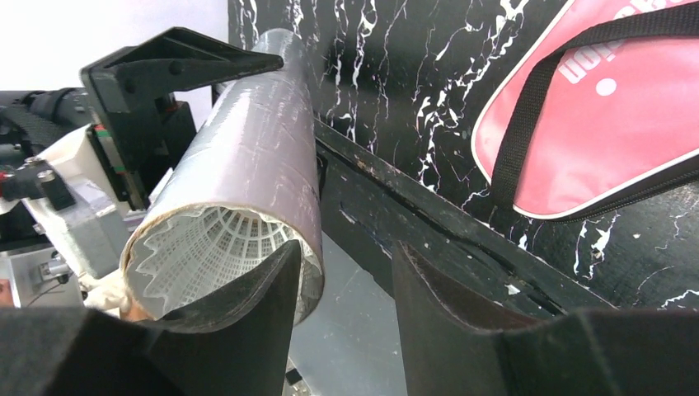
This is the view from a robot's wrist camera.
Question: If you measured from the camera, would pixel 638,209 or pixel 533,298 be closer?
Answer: pixel 638,209

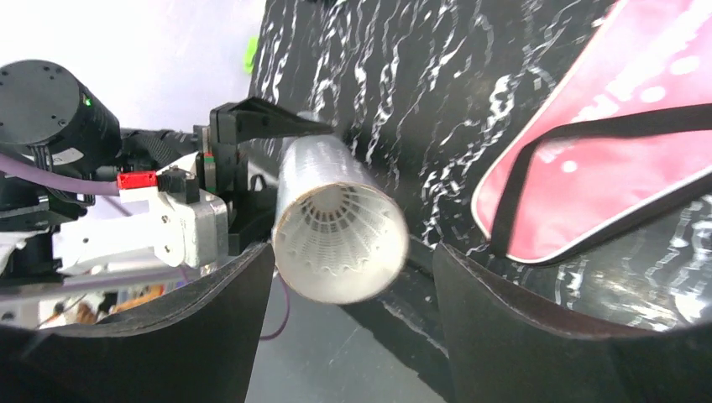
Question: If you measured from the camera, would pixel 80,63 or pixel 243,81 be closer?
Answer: pixel 80,63

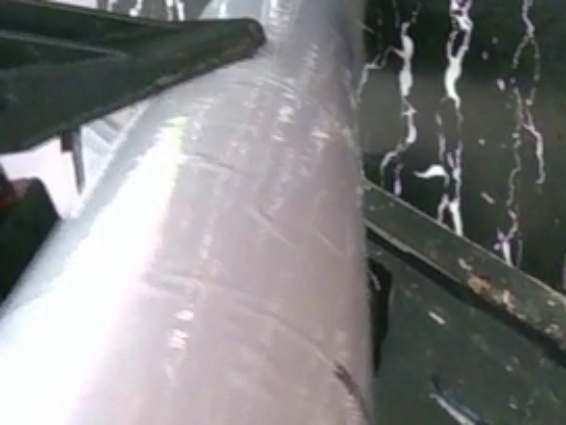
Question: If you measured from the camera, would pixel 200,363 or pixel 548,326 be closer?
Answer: pixel 200,363

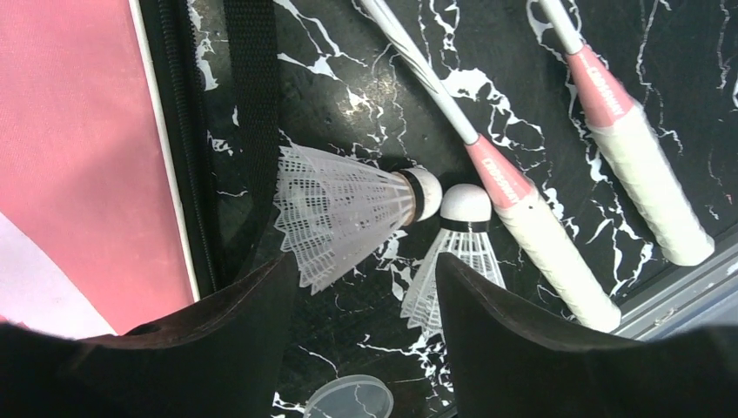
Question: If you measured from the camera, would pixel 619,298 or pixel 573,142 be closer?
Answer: pixel 573,142

